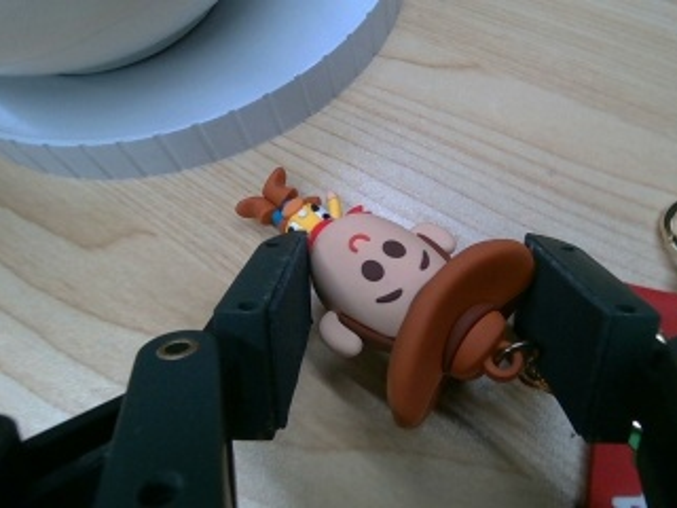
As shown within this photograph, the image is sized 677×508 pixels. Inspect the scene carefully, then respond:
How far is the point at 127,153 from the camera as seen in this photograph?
0.422 ft

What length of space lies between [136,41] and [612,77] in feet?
0.436

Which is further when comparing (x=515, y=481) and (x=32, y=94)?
(x=32, y=94)

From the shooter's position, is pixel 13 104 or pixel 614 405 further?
pixel 13 104

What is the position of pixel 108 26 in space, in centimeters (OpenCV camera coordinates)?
(-5.1, -5.1, 10.7)

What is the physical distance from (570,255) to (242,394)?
6.0 centimetres

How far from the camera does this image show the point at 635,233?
11.0cm

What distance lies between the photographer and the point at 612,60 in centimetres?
13.3

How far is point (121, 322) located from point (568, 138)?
0.422 ft

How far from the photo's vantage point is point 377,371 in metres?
0.106

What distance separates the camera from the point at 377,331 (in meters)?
0.083

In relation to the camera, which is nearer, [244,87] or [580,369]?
[580,369]

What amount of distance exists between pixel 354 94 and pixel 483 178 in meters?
0.048

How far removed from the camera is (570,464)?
9.2cm

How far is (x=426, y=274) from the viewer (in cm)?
8.2

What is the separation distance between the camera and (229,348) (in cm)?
6.9

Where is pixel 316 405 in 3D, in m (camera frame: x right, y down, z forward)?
(-0.005, 0.034, 0.105)

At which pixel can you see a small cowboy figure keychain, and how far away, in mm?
[386,286], 82 mm
